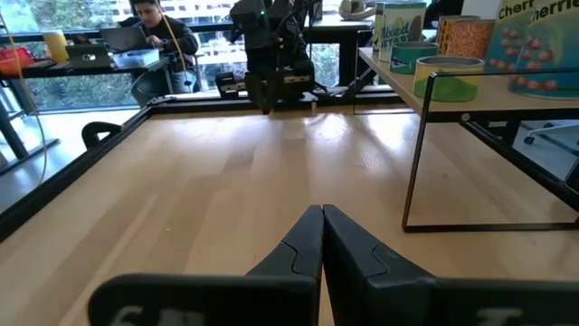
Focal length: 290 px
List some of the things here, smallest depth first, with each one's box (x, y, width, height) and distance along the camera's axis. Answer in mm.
1. yellow green can: [413, 56, 71, 46], 286 mm
2. wooden shelf: [359, 48, 220, 66], 310 mm
3. black metal wire frame: [402, 69, 177, 164], 396 mm
4. green can: [389, 42, 50, 32], 407 mm
5. black chair: [81, 121, 41, 28], 614 mm
6. laptop: [66, 44, 47, 25], 1948 mm
7. clear plastic bin: [113, 49, 46, 19], 1957 mm
8. yellow cup: [43, 30, 26, 32], 1985 mm
9. laptop: [100, 27, 52, 26], 2186 mm

